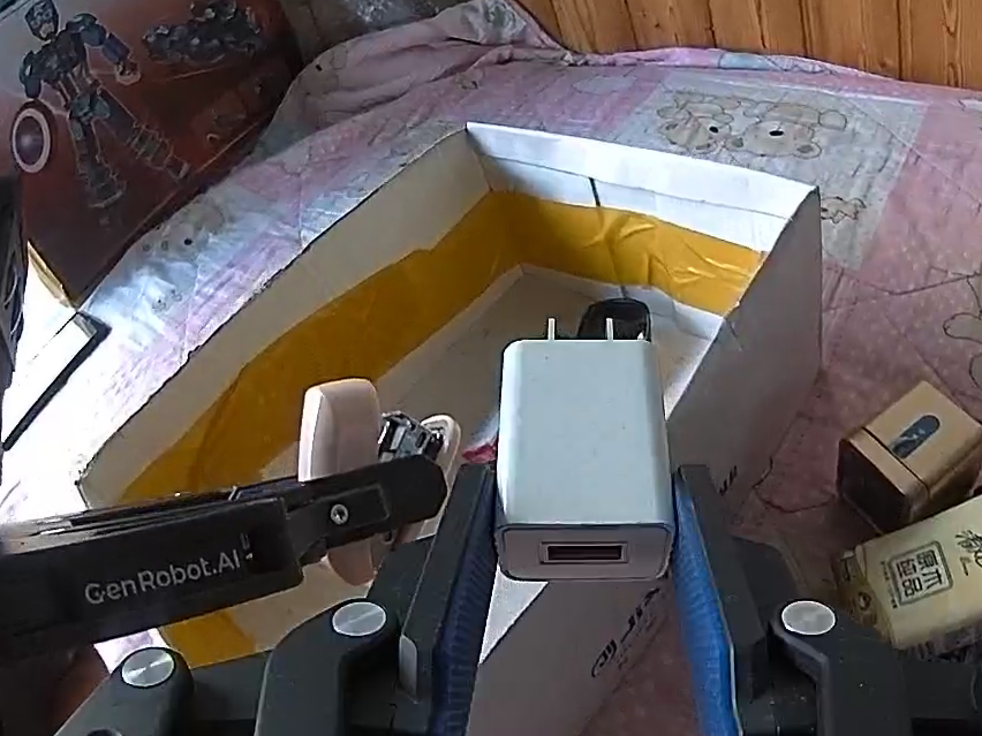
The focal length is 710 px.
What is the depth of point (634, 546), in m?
0.111
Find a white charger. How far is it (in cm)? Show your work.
Location: (583, 453)
Edges: (498, 449), (667, 449)
Size in pixels = 667 - 498 = 169 px
Physical size: about 2.9 cm
Distance = focal length * physical size / size in pixels = 710 * 2.9 / 169 = 12.2 cm
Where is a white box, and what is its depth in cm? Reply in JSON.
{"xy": [500, 229], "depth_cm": 45.9}
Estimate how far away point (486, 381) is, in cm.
42.2
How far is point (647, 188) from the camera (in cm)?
35.0
